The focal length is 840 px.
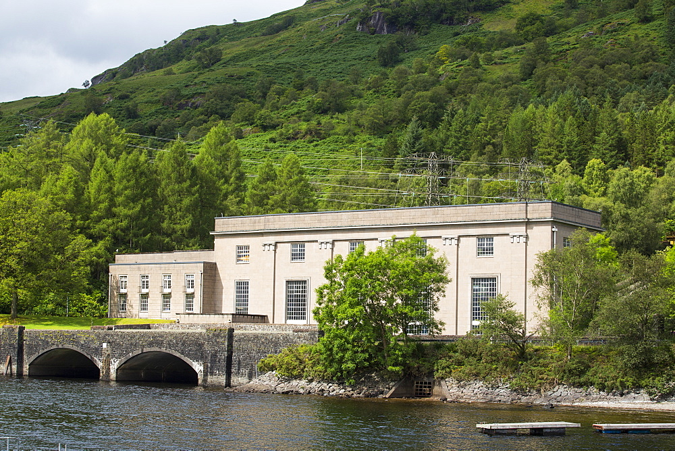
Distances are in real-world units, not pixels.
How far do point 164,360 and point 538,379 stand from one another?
30.2 m

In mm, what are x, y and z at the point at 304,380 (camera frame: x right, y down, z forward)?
(-2216, 10275, 55719)

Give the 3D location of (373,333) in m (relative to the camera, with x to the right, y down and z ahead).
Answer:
(2.32, 6.95, 53.91)

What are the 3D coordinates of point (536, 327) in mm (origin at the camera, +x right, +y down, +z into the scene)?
(13816, 7083, 58188)

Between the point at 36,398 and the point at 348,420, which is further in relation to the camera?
the point at 36,398

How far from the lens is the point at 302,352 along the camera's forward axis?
5678 cm

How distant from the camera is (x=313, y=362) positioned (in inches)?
2200

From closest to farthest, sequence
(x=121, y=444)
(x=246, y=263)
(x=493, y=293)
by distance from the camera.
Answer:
1. (x=121, y=444)
2. (x=493, y=293)
3. (x=246, y=263)

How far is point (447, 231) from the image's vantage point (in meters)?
63.8

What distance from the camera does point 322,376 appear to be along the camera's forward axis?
55219 mm

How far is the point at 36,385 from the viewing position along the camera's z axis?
60.5 metres

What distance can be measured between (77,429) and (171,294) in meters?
35.0

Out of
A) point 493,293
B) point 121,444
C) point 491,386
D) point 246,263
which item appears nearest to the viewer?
point 121,444

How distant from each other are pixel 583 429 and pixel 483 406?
8593mm

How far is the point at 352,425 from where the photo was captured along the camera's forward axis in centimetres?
4294

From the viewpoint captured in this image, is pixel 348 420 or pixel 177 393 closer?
pixel 348 420

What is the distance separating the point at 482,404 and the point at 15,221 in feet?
164

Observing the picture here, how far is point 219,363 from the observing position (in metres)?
58.7

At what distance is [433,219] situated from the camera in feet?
212

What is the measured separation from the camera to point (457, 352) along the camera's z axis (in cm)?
5450

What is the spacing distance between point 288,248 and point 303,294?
4146mm

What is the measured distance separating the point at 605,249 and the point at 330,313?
25.8m

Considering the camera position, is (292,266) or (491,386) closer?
(491,386)
